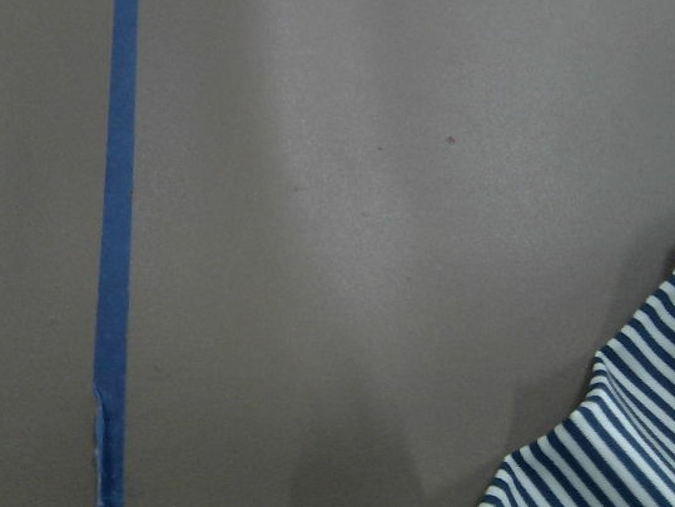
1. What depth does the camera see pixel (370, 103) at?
22 centimetres.
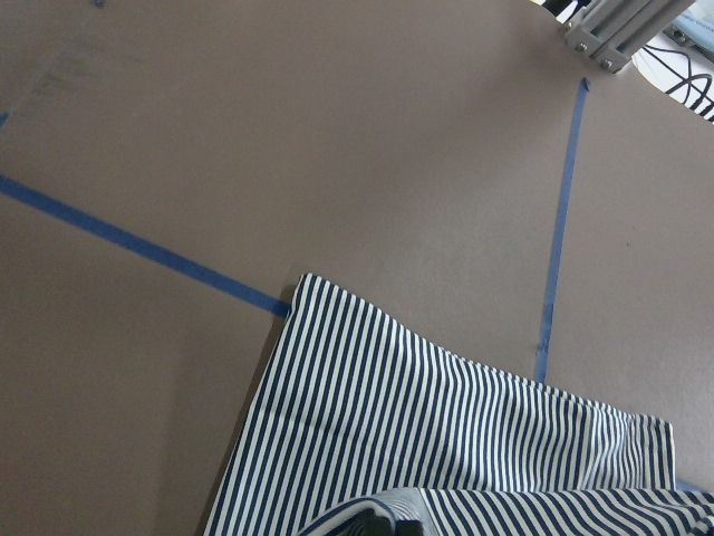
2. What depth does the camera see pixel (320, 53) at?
41 centimetres.
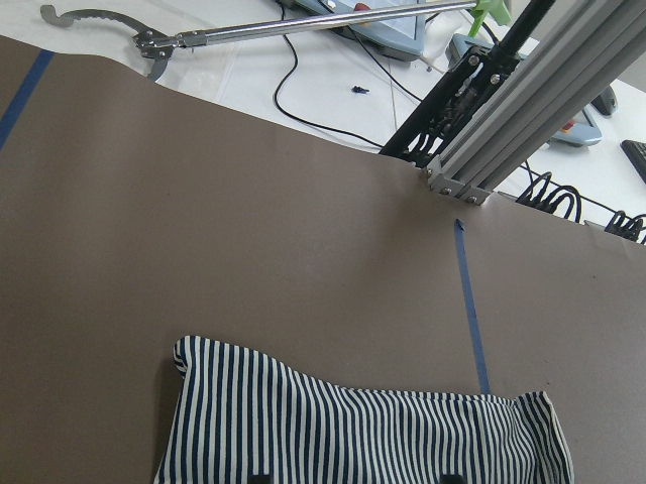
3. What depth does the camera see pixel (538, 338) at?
45 centimetres.
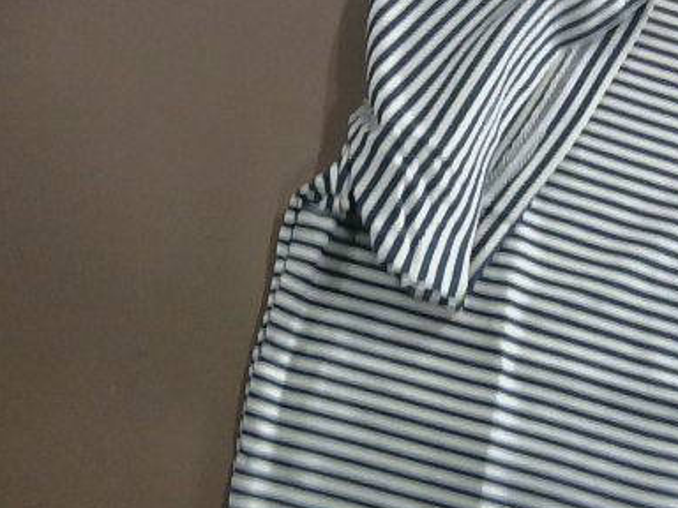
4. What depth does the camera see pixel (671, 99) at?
33 centimetres.
